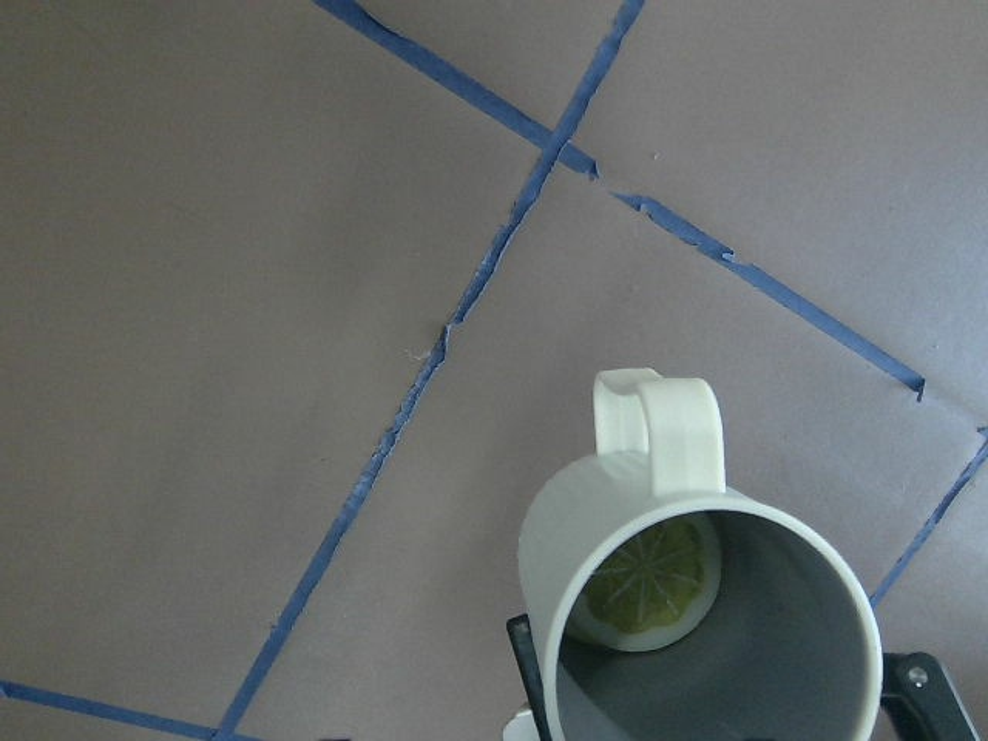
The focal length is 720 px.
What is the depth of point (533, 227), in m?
0.378
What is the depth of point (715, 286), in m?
0.416
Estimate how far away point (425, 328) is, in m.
0.382
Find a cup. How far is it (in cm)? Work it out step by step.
Location: (749, 680)
Opposite edges: (519, 554), (839, 554)
Apparent size = 839 - 519 = 320 px
True size ~ 8.7 cm
Depth = focal length * true size / apparent size = 720 * 8.7 / 320 = 19.6 cm
